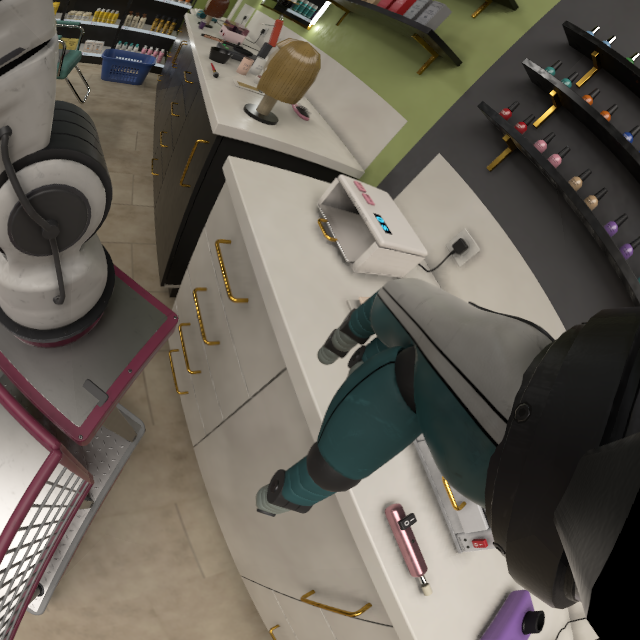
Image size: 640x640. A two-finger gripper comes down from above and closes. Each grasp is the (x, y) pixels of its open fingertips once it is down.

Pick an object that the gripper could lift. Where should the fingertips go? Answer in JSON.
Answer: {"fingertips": [[389, 555], [416, 534]]}

